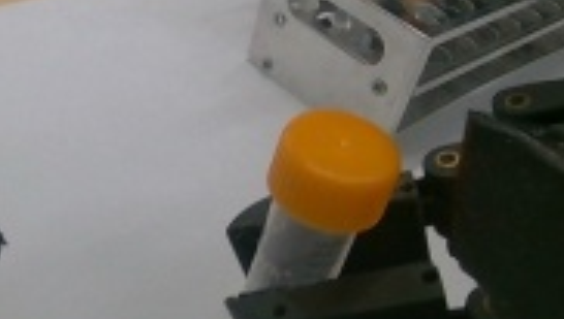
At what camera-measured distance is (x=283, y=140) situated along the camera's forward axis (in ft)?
0.40

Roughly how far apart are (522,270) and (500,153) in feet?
0.05

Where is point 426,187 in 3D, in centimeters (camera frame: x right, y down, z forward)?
(3.1, 0.6, 15.9)

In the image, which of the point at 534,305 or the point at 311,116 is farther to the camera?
the point at 311,116

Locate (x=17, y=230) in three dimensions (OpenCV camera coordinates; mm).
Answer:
(-111, 30, 269)

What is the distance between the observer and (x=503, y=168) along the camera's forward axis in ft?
0.31

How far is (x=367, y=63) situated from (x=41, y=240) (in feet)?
0.59

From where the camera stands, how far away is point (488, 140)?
9.7cm

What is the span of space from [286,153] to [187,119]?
238mm

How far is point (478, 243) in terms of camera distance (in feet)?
0.33

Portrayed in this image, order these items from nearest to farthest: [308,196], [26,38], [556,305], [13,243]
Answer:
[556,305] → [308,196] → [13,243] → [26,38]

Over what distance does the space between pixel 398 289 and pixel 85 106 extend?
25.1 cm

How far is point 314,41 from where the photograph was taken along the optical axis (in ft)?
1.19

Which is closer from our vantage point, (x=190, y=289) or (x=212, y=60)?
(x=190, y=289)

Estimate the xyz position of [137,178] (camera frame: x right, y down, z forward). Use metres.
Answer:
(-0.068, 0.009, 0.309)

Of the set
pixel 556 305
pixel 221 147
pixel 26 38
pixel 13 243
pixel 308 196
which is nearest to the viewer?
pixel 556 305

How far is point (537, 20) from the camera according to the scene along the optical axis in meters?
0.41

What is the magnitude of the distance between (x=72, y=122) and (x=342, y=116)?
9.15 inches

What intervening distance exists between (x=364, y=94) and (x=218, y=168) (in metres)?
0.08

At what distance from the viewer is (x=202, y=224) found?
298 millimetres

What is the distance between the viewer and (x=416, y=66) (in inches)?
12.88

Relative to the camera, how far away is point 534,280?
0.296ft

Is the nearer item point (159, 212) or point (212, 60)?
point (159, 212)
